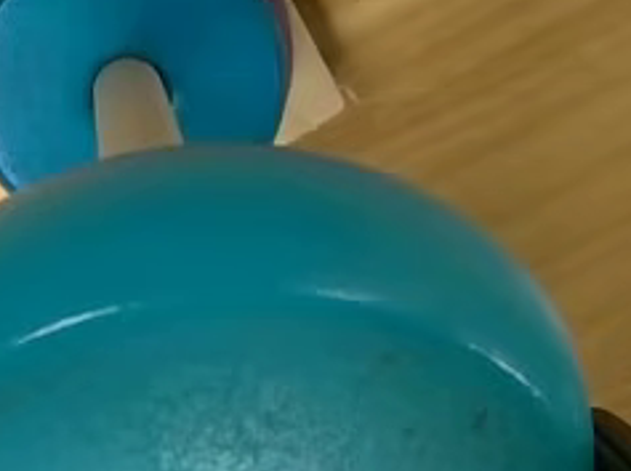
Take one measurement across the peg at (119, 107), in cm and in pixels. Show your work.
True size ≈ 1.4 cm
Edge pixels: (93, 112), (169, 98)
Size in the image = √((169 − 93)² + (112 − 98)²) = 77 px
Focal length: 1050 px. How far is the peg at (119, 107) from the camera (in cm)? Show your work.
Distance from the camera = focal length × true size / size in the image = 1050 × 1.4 / 77 = 19.1 cm
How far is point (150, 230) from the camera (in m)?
0.071
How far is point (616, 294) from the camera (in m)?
0.311
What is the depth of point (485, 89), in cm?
28.6
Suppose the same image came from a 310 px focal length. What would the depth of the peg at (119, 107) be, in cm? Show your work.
Distance from the camera = focal length × true size / size in the image = 310 × 1.4 / 77 = 5.6 cm
